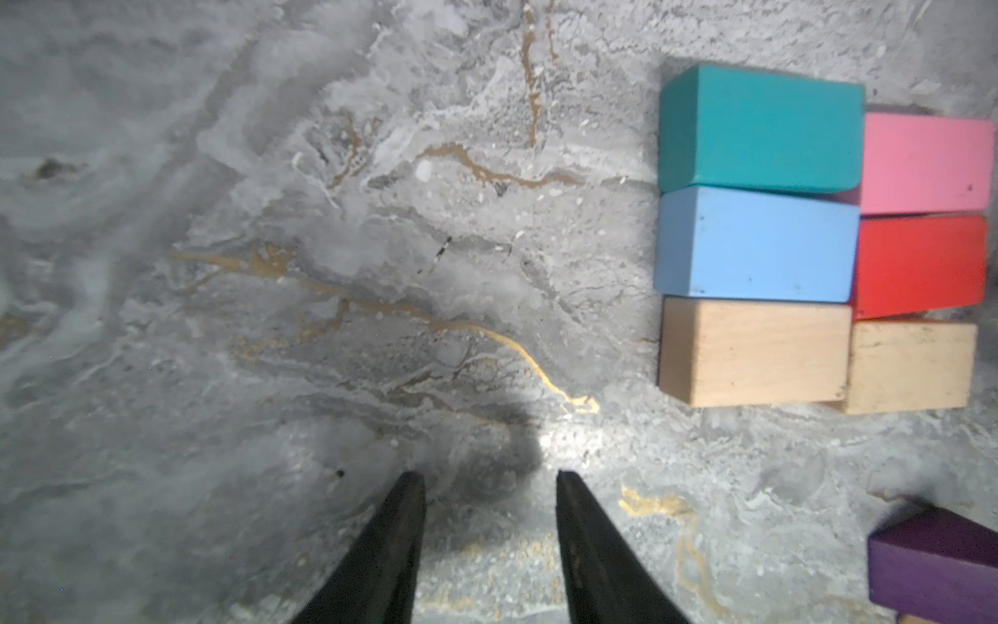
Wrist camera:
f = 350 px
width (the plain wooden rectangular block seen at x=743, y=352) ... 1 in
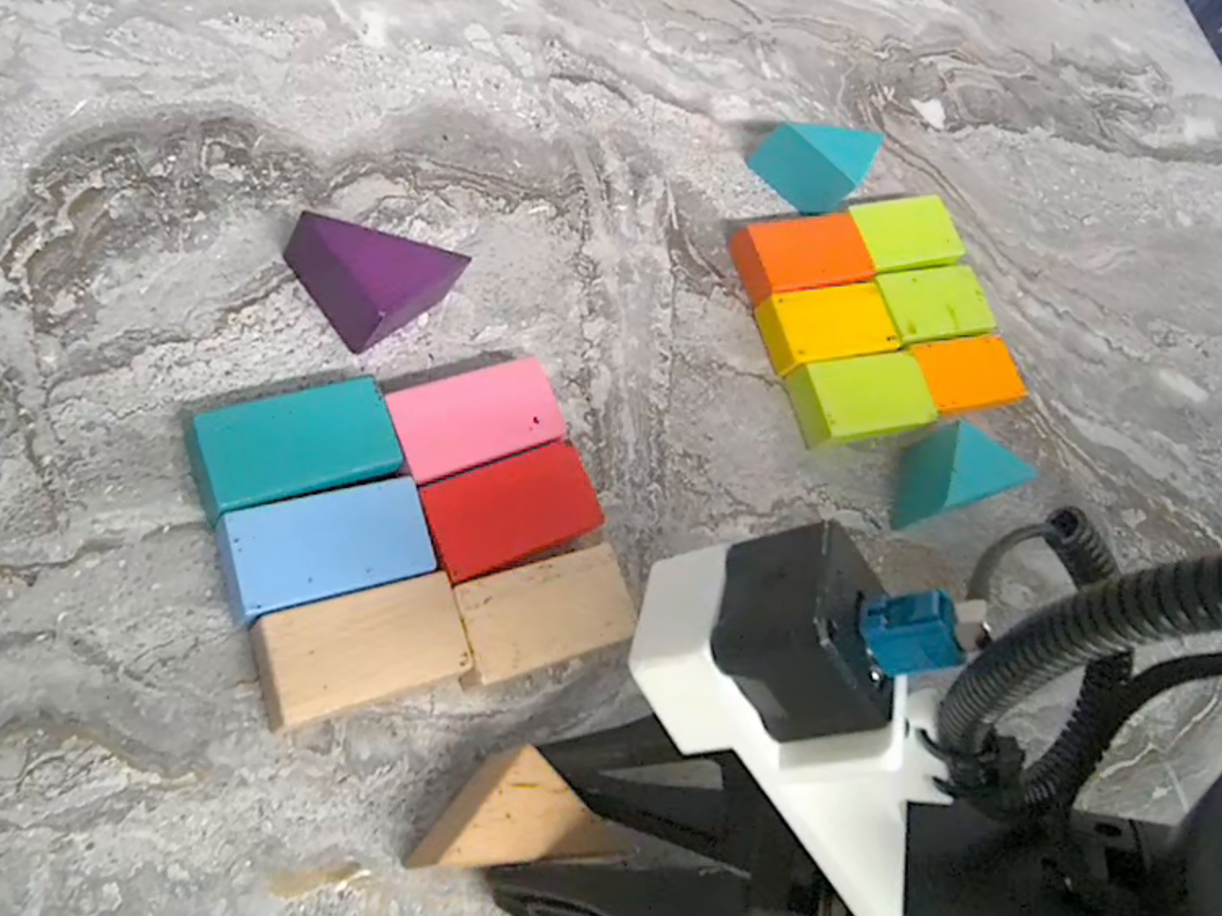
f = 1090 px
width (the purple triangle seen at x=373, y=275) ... 2 in
